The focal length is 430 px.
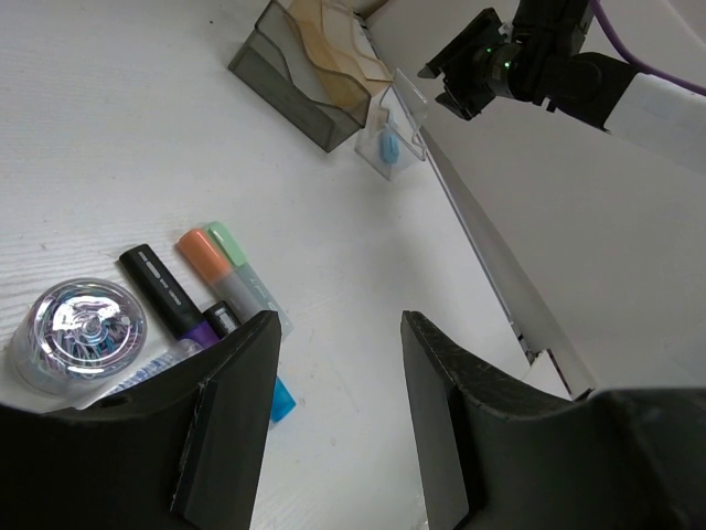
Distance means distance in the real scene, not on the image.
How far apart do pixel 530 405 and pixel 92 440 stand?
5.9cm

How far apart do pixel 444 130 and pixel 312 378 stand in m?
0.60

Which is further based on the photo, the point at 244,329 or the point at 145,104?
the point at 145,104

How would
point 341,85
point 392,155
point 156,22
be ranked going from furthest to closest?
point 392,155 → point 341,85 → point 156,22

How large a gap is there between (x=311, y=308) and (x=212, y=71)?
0.28 metres

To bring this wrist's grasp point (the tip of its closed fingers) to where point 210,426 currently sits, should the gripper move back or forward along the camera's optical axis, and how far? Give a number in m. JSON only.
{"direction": "back", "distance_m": 0.070}

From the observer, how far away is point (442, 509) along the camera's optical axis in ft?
0.28

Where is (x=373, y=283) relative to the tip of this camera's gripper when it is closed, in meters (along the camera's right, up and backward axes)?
(0.026, 0.002, -0.362)

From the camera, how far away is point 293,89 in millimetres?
490

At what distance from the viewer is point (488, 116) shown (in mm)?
772

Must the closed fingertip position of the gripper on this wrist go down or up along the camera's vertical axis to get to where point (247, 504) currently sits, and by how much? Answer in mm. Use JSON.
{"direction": "down", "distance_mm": 41}

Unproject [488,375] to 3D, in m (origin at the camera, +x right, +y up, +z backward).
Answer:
(0.027, -0.021, -0.087)

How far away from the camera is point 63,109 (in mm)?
326

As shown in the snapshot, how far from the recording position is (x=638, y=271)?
69.5cm

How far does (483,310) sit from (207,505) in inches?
25.57

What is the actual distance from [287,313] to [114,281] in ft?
0.49

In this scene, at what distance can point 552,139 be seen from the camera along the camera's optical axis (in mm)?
725

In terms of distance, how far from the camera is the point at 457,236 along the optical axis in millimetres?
722

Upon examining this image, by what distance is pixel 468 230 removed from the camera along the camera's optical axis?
2.656 ft

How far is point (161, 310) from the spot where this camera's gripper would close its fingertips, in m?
0.21

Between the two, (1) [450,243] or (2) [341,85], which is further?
(1) [450,243]

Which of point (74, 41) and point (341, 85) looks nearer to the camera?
point (74, 41)

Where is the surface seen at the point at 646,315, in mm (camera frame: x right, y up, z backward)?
(476, -72, -700)

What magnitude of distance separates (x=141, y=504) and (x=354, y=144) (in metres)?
0.59

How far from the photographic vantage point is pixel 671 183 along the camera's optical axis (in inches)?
25.53

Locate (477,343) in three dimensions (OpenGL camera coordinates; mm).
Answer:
(176, -106, -629)

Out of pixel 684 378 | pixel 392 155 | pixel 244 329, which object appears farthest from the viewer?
pixel 684 378
